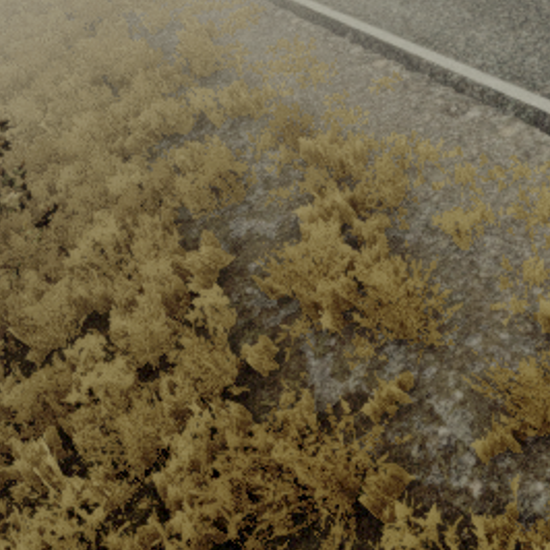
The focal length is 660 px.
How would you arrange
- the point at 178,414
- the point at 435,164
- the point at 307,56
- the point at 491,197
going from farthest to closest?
1. the point at 307,56
2. the point at 435,164
3. the point at 491,197
4. the point at 178,414

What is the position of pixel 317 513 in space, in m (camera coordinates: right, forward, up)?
(0.31, 4.58, -1.43)

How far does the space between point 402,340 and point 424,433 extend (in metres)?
0.82

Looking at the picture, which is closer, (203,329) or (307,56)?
(203,329)

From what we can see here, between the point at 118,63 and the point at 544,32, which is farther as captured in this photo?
the point at 118,63

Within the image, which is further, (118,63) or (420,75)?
(118,63)

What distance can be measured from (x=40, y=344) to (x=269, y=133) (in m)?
3.25

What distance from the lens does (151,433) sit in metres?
5.42

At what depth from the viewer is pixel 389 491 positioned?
441cm

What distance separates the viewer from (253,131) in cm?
860

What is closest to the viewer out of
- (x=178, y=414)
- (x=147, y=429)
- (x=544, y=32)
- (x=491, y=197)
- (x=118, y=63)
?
(x=147, y=429)

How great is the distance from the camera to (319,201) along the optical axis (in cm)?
637

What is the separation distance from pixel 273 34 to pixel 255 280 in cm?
645

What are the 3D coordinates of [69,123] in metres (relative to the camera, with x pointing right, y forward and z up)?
(-3.08, 10.49, 2.37)

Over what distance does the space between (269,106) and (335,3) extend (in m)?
3.17

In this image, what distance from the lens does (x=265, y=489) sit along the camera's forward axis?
15.5 ft

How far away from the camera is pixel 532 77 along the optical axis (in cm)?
698

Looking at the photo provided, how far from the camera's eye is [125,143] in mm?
9197

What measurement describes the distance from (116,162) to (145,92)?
1232 millimetres

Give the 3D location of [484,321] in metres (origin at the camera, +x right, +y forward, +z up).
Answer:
(1.61, 5.06, -0.35)

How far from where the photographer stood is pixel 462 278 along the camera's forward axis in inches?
215

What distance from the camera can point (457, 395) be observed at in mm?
4717

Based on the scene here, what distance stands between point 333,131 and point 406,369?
3.19m
